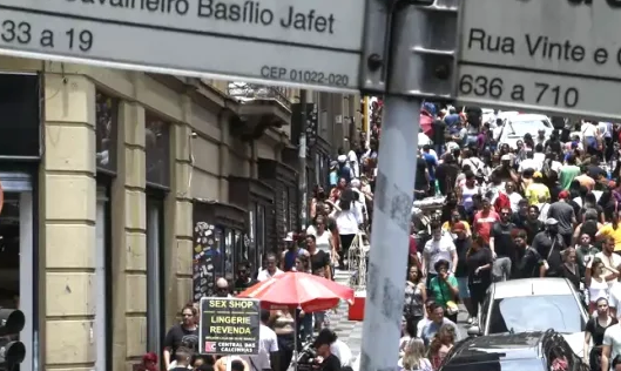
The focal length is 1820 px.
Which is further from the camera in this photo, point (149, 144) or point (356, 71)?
point (149, 144)

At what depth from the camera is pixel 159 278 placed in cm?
2686

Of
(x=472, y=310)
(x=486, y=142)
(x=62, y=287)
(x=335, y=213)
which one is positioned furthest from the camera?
(x=486, y=142)

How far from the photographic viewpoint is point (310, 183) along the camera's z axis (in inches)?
2072

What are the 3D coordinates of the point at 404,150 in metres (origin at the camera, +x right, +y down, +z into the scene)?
(0.21, -0.08, 3.99)

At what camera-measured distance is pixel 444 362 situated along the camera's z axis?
1861 cm

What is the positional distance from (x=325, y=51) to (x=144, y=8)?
40cm

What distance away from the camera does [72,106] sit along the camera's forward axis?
68.7 feet

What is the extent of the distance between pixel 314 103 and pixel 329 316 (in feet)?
43.7

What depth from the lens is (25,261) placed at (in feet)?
68.7

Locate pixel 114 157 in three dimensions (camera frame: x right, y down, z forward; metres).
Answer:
(-2.53, -0.36, 23.65)

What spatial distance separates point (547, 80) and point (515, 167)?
40.4 metres

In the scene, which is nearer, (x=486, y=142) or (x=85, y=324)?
(x=85, y=324)

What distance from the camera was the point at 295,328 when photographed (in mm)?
25926

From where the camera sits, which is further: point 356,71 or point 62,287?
point 62,287

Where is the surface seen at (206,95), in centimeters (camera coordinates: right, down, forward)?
(-168, -145, 2934)

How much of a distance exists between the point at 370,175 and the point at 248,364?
1075 inches

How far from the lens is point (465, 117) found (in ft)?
186

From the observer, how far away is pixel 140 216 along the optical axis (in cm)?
2461

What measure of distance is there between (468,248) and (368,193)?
1308 centimetres

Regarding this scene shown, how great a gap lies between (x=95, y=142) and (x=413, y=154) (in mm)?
17989

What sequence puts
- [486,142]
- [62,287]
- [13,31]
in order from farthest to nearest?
[486,142] > [62,287] > [13,31]

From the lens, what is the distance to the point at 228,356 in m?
21.2
